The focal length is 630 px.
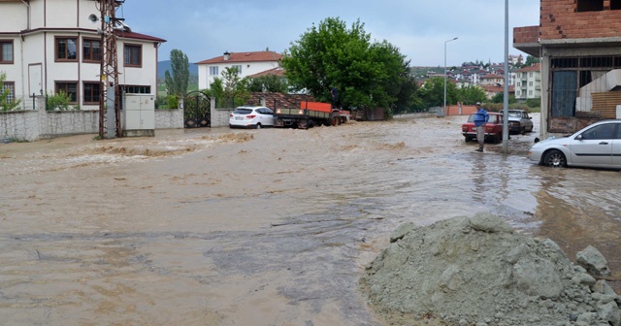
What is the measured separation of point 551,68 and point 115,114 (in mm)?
19230

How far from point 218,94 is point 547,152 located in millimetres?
34591

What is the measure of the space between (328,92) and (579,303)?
152 feet

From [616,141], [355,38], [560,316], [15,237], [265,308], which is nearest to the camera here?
[560,316]

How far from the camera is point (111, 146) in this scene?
25.1 m

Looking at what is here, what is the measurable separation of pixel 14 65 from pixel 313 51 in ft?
73.6

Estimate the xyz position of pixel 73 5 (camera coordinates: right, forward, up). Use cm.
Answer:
(-1495, 3950, 994)

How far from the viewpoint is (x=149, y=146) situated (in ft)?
81.4

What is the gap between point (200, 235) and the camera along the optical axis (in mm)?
9562

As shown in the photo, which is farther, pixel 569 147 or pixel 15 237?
pixel 569 147

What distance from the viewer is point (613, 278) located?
677 centimetres

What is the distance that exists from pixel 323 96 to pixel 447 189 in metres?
38.0

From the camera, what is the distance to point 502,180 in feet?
51.0

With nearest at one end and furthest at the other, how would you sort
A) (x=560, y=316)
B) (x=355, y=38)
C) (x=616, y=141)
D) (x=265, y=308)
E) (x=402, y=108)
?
(x=560, y=316) → (x=265, y=308) → (x=616, y=141) → (x=355, y=38) → (x=402, y=108)

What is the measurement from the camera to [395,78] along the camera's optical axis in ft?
204

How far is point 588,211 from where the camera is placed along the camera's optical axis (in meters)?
11.5

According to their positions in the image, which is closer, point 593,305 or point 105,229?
point 593,305

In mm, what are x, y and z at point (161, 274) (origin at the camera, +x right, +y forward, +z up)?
(-1768, 7438, -1318)

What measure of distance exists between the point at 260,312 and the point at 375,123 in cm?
4176

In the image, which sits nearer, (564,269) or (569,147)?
(564,269)

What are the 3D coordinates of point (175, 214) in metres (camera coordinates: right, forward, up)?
(-2.45, 11.32, -0.94)

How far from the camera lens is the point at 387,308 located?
6.10 metres

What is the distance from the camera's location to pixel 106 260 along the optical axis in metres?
8.01
